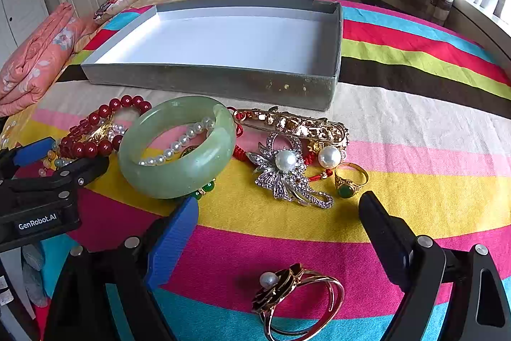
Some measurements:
Is the pearl at (x=328, y=156) small enough across to fit a 3 centimeters opening?
a) No
b) Yes
Answer:
b
I'd like the distance from the camera to the striped cloth at (x=446, y=140).
a) 14.3 centimeters
b) 135.2 centimeters
c) 30.2 centimeters
d) 63.9 centimeters
Answer:
a
How far is the pearl at (x=328, y=156) from where the picture was taken?
a) 12.5 centimeters
b) 6.2 centimeters
c) 25.4 centimeters
Answer:
a
How far into the scene is the grey box at (x=253, y=48), counting from the camera?
a) 10.8 centimeters
b) 21.3 centimeters
c) 15.2 centimeters
d) 7.6 centimeters
Answer:
b
